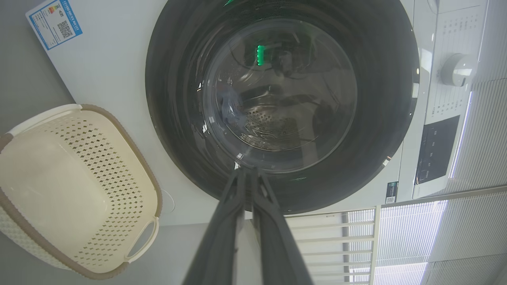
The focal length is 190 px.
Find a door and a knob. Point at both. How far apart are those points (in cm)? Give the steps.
Door: pixel (178, 78), depth ~ 34.9 cm
Knob: pixel (456, 69), depth ~ 31.5 cm
Gap across the image ~ 48.9 cm
Depth gap = 34.9 - 31.5 = 3.4 cm
Distance = sqrt(gap across the image**2 + depth gap**2) = sqrt(48.9**2 + 3.4**2) = 49.0 cm
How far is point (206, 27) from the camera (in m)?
0.31
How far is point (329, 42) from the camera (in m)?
0.32
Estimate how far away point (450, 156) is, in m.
0.41
